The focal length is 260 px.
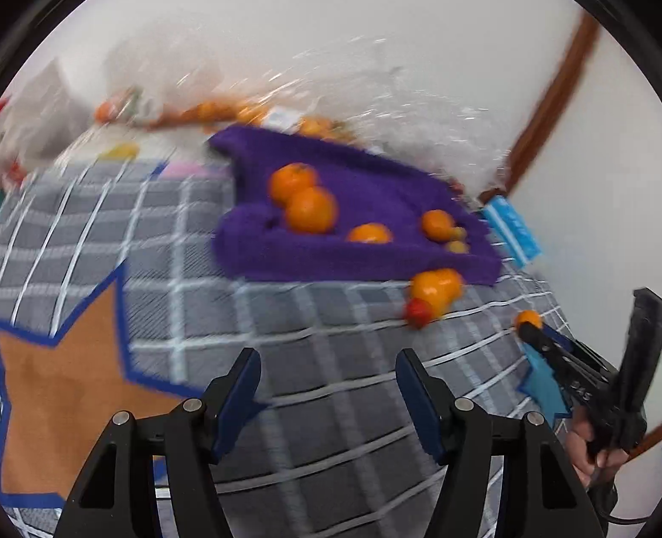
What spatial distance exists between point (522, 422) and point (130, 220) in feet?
0.841

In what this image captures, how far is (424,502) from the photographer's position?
0.327 ft

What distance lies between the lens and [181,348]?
0.387 feet

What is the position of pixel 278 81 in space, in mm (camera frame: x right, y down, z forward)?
(-83, -306, 340)

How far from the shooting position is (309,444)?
4.25 inches

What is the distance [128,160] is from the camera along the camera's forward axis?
200mm

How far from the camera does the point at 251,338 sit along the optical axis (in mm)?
140

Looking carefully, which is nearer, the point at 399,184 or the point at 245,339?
the point at 245,339

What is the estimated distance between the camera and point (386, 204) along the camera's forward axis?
0.320 meters

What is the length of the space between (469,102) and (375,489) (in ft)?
2.345

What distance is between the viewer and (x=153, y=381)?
0.099 meters

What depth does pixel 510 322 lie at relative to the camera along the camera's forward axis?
26.8cm

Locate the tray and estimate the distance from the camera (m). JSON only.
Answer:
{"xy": [355, 262], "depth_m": 0.190}

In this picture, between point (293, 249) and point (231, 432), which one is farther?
point (293, 249)

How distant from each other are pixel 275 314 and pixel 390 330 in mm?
84

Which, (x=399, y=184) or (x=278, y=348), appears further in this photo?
(x=399, y=184)

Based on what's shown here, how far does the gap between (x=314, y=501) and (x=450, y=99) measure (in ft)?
2.271

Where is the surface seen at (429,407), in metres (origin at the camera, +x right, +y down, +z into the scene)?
(0.032, 0.044, 0.072)
